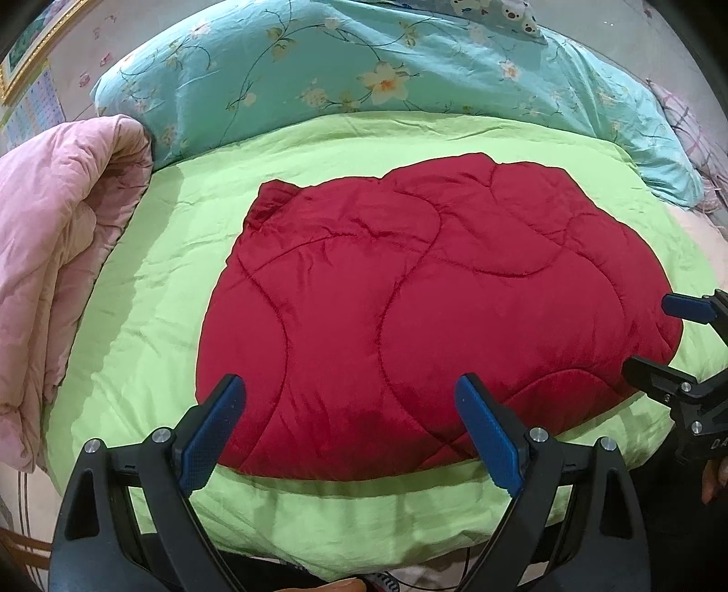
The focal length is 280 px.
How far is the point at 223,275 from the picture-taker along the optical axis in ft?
0.766

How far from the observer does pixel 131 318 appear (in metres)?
0.318

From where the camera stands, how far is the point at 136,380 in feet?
0.850

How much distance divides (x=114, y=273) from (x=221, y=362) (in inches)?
15.94

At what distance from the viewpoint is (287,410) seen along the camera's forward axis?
15.6cm

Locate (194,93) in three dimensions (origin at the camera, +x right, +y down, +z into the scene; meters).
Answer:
(-0.330, -0.431, 0.406)

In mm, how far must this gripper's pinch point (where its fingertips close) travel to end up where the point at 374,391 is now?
32

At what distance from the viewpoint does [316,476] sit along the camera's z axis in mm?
159

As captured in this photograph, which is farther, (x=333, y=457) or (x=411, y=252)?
(x=411, y=252)

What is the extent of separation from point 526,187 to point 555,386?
0.212m

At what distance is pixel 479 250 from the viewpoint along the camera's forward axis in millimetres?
193

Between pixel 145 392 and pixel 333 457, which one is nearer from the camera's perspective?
pixel 333 457

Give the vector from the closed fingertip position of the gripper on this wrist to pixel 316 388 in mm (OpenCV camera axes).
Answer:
(-20, 18, 27)

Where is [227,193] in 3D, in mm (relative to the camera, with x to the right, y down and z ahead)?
(-225, -190, 452)

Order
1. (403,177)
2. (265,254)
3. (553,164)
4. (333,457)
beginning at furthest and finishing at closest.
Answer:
(553,164) > (403,177) > (265,254) > (333,457)

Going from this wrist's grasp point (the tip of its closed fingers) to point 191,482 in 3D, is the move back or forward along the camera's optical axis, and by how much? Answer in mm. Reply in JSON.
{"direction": "back", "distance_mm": 72}

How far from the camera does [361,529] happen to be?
169 millimetres

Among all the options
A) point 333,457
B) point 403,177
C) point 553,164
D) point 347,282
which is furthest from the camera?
point 553,164

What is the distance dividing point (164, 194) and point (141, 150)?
0.146 metres

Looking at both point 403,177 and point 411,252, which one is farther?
point 403,177

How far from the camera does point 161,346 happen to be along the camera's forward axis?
284 millimetres

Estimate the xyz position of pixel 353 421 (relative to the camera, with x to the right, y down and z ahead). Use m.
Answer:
(0.001, 0.070, 0.149)

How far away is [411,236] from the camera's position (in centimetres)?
21.5

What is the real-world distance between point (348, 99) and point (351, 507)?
0.661m

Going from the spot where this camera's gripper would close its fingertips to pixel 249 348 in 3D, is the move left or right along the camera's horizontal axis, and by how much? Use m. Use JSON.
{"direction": "left", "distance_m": 0.069}

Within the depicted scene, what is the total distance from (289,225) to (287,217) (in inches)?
0.78

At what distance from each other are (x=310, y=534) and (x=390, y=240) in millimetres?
248
